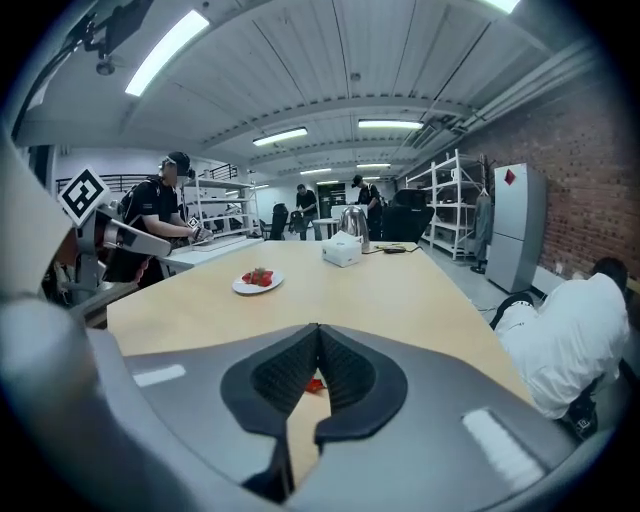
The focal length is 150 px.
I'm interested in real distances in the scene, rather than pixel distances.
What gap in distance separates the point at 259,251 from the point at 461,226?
3.15 metres

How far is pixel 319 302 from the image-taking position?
326 mm

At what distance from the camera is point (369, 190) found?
2.43m

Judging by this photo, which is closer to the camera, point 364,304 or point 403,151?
point 364,304

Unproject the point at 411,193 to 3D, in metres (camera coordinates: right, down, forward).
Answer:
(0.710, -0.456, 1.044)

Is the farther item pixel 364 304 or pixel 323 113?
pixel 323 113

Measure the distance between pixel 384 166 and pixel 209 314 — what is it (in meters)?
5.57

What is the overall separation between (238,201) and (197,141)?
177.9cm

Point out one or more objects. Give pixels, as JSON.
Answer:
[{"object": "strawberry", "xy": [314, 385]}]

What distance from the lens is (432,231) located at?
3164 mm

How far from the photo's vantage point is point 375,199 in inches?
93.78

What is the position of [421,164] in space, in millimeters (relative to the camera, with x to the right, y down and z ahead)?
(3167, -2749, 3871)

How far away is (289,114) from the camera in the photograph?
2.08m

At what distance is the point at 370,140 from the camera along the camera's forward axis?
344.8 centimetres

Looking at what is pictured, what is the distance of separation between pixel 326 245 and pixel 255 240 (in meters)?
0.74

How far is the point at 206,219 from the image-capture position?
99.34 inches

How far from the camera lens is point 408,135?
2.82 meters

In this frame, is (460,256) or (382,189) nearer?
(460,256)
